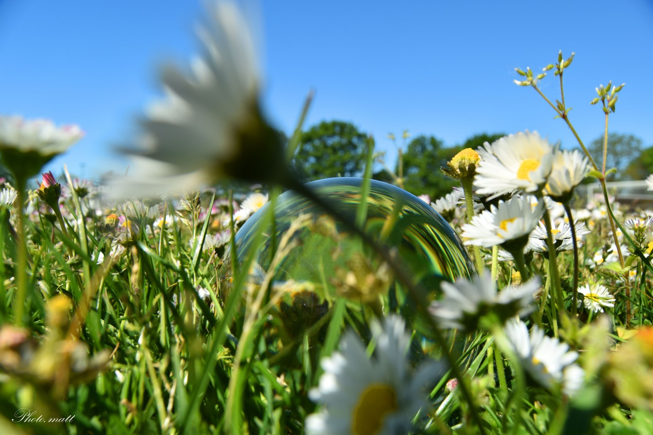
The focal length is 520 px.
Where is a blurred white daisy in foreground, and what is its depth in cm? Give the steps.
Pixel: (481, 302)
Edges: (429, 308), (533, 295)
Apparent size = sqrt((533 - 429)^2 + (308 - 295)^2) = 105 px
True size ≈ 2.3 cm
Distance from the camera = focal length * true size / apparent size = 520 * 2.3 / 105 = 11.4 cm
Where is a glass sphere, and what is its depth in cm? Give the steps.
Pixel: (341, 246)
Edges: (239, 230), (460, 242)
Apparent size = sqrt((460 - 239)^2 + (242 - 230)^2) = 221 px
True size ≈ 7.9 cm
Distance from the camera = focal length * true size / apparent size = 520 * 7.9 / 221 = 18.6 cm
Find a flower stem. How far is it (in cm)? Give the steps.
Pixel: (21, 256)
Edges: (19, 325), (21, 180)
Apparent size = sqrt((21 - 19)^2 + (325 - 180)^2) = 145 px
True size ≈ 3.5 cm
Distance from the camera = focal length * true size / apparent size = 520 * 3.5 / 145 = 12.6 cm
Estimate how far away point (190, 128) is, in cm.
9.6
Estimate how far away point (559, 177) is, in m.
0.14
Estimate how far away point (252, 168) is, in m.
0.10
